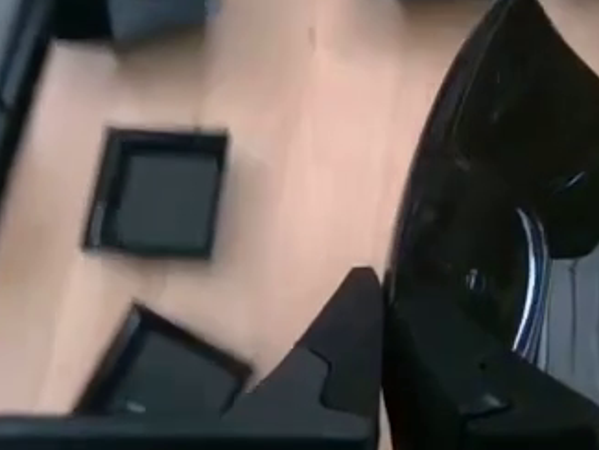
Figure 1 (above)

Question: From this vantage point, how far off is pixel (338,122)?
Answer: 28.8 cm, roughly.

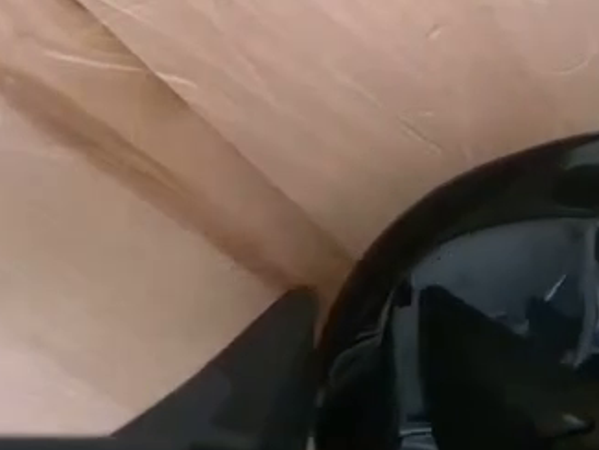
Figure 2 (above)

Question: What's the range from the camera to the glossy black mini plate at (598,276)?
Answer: I'd estimate 10.4 cm.

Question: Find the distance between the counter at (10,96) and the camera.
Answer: 9.3 cm from the camera.

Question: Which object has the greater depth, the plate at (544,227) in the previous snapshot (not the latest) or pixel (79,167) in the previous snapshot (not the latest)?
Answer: Pixel (79,167) in the previous snapshot (not the latest).

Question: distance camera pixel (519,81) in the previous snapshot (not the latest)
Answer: Somewhere near 12.4 cm.

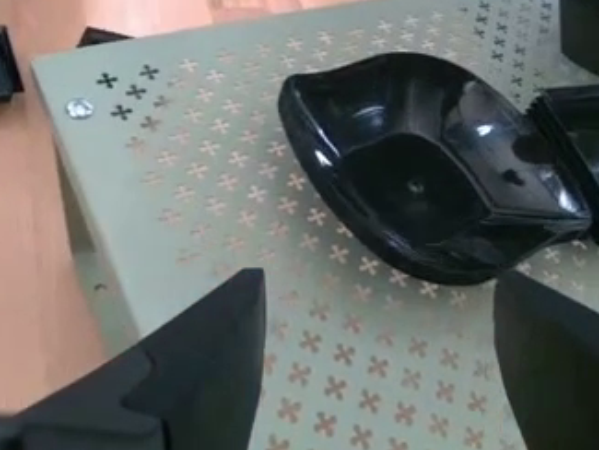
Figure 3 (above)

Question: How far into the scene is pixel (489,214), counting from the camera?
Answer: That's 19.0 cm.

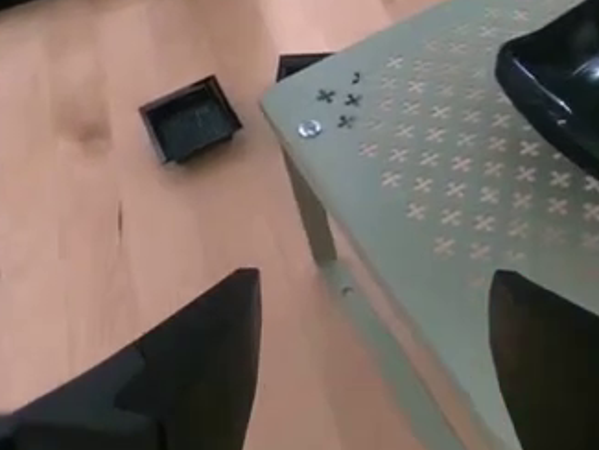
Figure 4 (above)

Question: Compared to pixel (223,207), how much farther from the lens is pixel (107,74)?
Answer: That's about 9.0 cm.

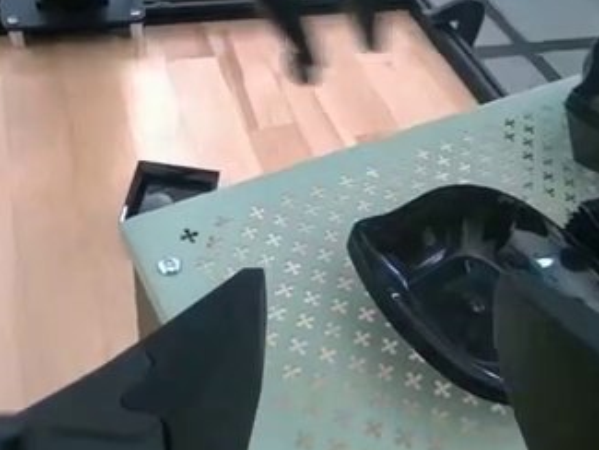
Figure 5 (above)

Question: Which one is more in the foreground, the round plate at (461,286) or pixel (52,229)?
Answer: Looks like the round plate at (461,286).

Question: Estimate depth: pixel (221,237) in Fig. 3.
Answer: The depth is 19.9 cm.

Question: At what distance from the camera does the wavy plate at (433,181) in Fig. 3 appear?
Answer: It's roughly 19.7 cm from the lens.

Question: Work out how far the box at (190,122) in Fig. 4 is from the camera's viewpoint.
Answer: Looks like 44.3 cm.

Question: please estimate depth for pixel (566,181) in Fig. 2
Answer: Roughly 10.3 cm from the viewpoint.

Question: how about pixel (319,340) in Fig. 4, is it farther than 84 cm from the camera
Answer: no

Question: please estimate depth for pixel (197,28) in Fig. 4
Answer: Its depth is about 50.5 cm.

